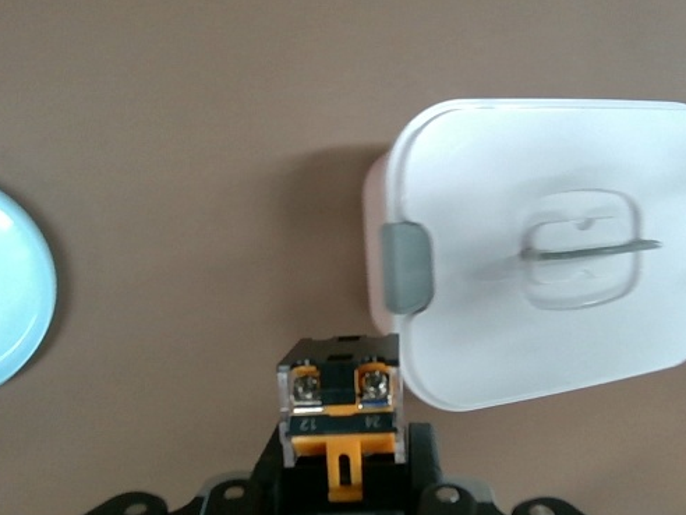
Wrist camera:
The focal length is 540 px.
Say how far point (543, 120) is from point (393, 473). (in centimeters) Leave out the unit.
34.8
Could you estimate how far point (285, 337) is from the camera, in centimeters? Leave out the unit.
52.3
What is the distance between point (420, 275) and point (601, 84), measured point to point, in centimeters? Leave out the unit.
38.0
Let me know the depth of point (543, 120). (in centimeters) Leave out the unit.
40.2
